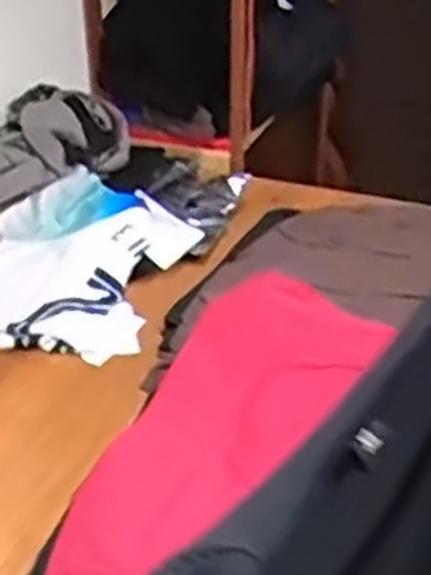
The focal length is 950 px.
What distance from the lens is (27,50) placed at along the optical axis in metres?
1.74

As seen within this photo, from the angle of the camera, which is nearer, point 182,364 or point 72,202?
point 182,364

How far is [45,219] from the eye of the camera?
156.2 cm

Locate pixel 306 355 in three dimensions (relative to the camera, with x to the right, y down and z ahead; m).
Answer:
(0.115, 0.087, 1.197)

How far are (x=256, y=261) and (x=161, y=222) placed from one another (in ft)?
0.63

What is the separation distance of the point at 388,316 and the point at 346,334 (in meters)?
0.38

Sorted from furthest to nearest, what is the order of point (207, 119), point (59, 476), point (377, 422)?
point (207, 119) → point (59, 476) → point (377, 422)

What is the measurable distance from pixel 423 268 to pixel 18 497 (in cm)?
78.4

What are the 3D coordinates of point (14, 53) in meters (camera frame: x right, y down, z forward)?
(-0.354, -0.410, 1.719)

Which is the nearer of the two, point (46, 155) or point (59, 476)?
point (59, 476)

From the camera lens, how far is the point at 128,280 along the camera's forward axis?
5.106 ft

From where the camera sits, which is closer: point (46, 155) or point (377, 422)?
point (377, 422)

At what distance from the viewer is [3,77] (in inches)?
67.75

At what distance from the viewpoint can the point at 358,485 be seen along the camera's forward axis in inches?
8.18

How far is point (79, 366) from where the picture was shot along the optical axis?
134.2 centimetres

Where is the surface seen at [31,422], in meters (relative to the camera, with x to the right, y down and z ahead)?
(-0.241, 0.177, 1.237)

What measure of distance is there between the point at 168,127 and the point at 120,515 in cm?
113.2

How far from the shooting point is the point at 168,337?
1.42m

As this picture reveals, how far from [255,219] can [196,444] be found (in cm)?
76.2

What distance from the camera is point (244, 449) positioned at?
107.0 centimetres

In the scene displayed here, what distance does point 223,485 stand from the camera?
41.45 inches

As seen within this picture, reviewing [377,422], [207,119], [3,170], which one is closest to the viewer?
[377,422]

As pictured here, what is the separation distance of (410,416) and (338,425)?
0.065ft
